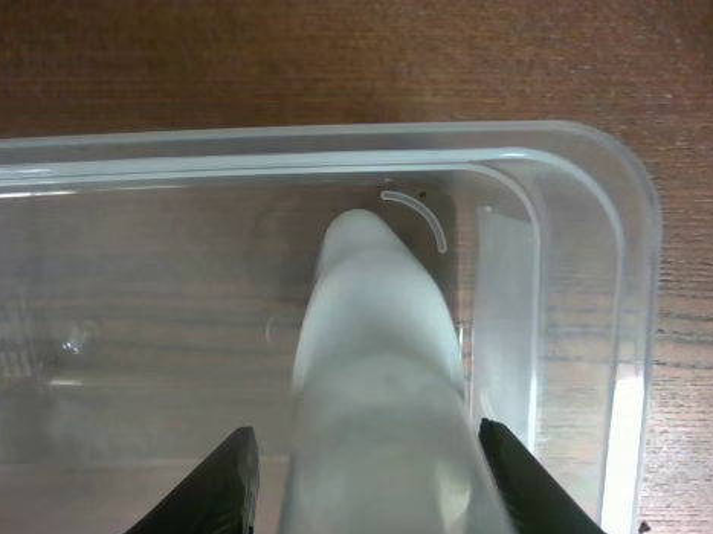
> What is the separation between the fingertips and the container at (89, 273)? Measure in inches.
5.4 inches
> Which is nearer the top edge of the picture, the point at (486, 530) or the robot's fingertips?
the robot's fingertips
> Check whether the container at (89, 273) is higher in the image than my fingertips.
yes
